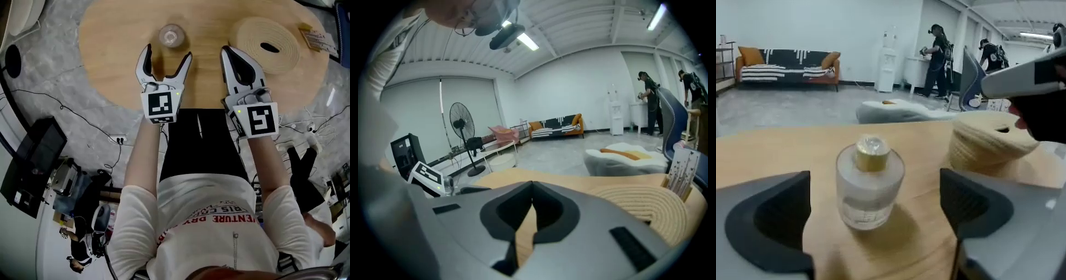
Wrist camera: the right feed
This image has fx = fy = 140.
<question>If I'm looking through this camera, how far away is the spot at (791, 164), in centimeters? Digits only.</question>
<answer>19.7</answer>
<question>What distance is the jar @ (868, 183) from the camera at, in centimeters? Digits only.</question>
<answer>11.4</answer>
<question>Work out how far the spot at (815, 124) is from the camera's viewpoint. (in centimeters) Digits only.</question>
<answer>117.3</answer>
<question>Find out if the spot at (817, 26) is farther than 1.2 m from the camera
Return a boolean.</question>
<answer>True</answer>
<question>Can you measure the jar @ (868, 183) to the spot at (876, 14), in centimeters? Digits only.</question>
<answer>331.9</answer>
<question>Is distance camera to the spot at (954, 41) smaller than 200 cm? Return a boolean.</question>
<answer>False</answer>
